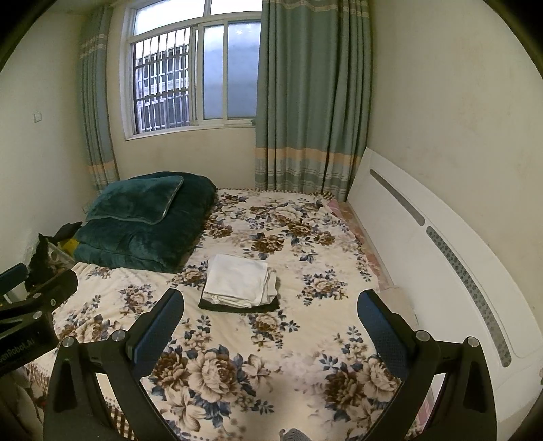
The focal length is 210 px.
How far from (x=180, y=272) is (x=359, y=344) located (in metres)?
0.84

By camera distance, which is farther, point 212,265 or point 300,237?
point 300,237

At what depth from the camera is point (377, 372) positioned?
1.704ft

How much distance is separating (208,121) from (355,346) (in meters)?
1.91

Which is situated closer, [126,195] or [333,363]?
[333,363]

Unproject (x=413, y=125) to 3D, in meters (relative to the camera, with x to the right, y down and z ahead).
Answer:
(0.761, -0.547, 0.823)

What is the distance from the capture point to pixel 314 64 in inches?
45.86

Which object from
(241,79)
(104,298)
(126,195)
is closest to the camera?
(104,298)

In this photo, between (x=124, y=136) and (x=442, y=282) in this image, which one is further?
(x=124, y=136)

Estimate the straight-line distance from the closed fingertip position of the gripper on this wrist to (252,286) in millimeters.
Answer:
654

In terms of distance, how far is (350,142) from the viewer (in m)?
1.46

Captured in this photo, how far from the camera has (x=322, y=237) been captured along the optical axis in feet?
3.71

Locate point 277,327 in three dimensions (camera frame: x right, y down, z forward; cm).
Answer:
(2.2, 37.5, 70.7)

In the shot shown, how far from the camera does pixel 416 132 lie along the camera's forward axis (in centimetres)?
80.4

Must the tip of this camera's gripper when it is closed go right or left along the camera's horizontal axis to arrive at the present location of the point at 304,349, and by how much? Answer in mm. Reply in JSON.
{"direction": "right", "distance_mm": 113}

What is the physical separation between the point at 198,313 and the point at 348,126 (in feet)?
5.16

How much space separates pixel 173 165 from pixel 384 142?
1748 mm

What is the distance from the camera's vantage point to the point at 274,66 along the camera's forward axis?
117.0cm

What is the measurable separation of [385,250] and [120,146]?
239.3 centimetres

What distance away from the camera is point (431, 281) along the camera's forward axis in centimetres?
64.1

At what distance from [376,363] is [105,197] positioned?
166.0cm

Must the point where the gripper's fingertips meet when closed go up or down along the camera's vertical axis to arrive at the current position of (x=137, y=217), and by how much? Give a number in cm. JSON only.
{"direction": "up", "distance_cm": 8.7}

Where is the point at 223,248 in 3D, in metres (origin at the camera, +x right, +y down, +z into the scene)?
(-0.246, 0.110, 1.044)

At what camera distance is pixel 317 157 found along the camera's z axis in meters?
1.59

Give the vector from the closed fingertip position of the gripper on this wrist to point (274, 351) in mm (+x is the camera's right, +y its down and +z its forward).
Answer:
(9, 396, 496)

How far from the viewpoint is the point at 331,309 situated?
763 millimetres

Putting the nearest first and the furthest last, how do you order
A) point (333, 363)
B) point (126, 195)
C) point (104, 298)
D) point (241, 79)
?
point (333, 363) → point (104, 298) → point (126, 195) → point (241, 79)
